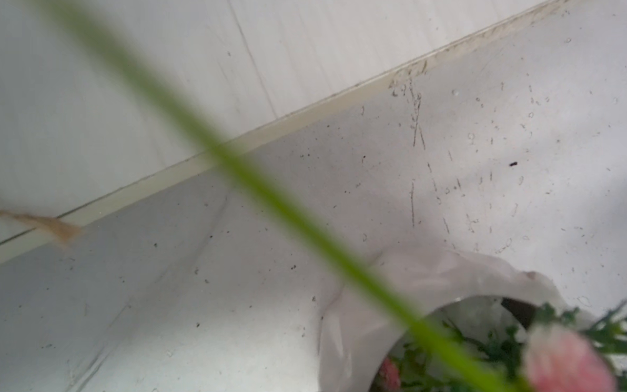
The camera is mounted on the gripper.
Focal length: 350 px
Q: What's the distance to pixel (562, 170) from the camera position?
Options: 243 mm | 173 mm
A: 173 mm
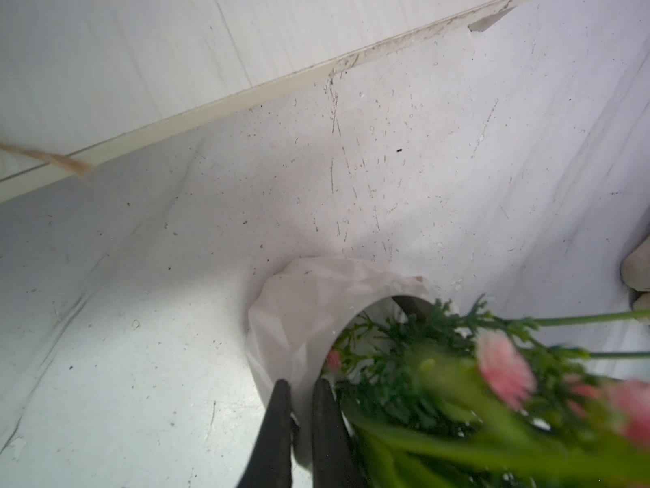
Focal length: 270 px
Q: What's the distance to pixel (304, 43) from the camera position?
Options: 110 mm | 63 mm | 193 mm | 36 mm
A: 110 mm
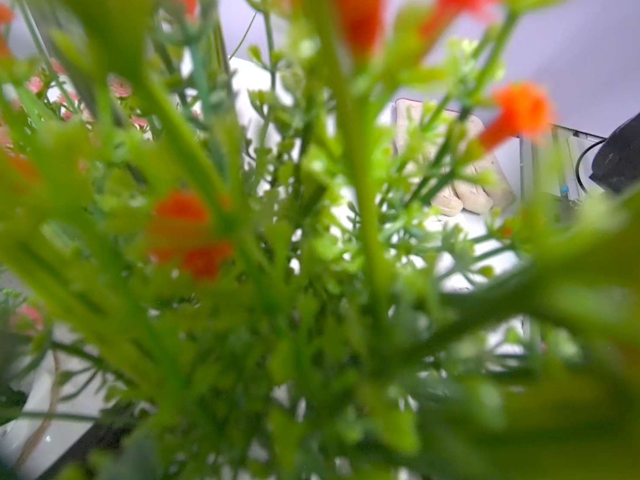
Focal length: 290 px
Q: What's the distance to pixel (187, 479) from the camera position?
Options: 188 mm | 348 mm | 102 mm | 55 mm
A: 55 mm
